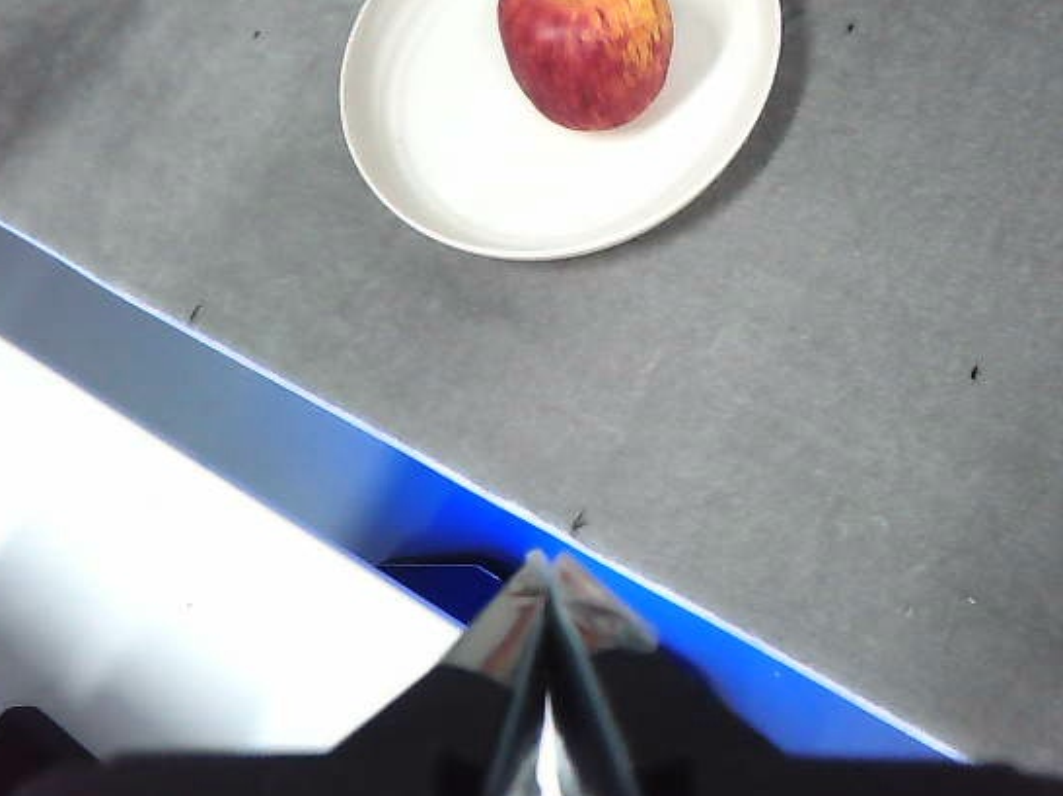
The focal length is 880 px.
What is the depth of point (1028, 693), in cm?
30.2
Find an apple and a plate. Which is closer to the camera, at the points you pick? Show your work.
Apple: at (585, 18), depth ~ 33.6 cm
Plate: at (450, 144), depth ~ 41.5 cm
Comparison: 33.6 < 41.5
Answer: apple
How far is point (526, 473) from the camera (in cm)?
36.7
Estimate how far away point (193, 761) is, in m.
0.058
